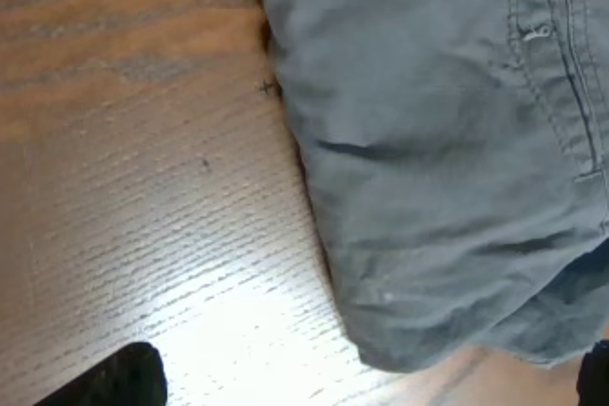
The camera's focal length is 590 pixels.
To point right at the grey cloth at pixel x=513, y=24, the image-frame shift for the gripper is up.
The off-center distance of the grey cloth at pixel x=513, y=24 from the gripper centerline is six centimetres to the right.
